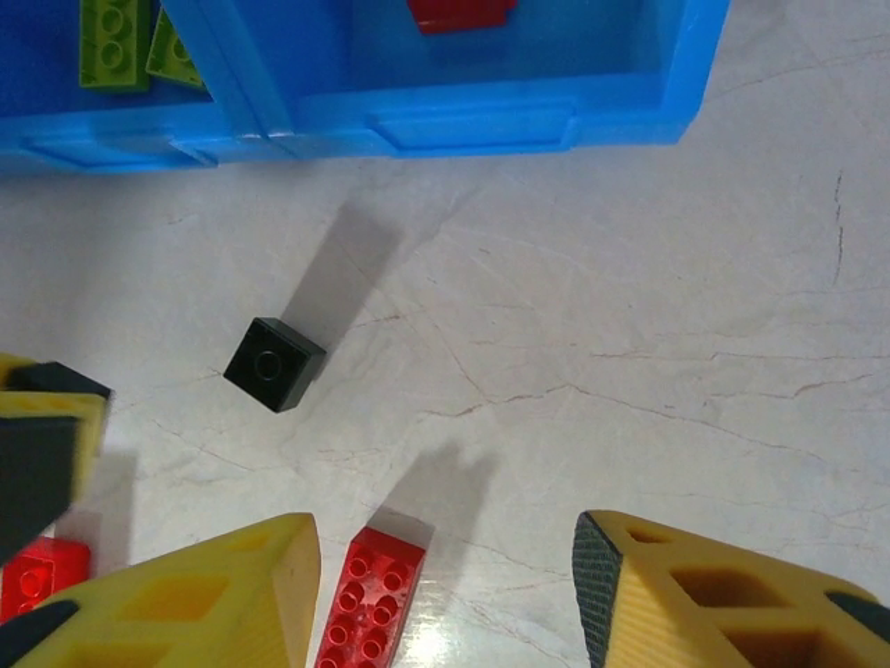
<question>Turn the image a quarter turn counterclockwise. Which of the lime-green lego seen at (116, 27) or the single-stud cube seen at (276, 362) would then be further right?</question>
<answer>The single-stud cube.</answer>
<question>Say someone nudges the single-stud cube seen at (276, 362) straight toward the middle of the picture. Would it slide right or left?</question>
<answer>Right.</answer>
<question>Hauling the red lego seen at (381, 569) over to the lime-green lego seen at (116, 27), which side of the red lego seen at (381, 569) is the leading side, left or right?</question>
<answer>Left.</answer>
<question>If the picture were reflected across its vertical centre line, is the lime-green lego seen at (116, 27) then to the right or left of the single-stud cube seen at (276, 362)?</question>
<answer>Right.</answer>
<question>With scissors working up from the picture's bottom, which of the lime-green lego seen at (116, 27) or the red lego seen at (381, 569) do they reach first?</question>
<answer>The red lego.</answer>
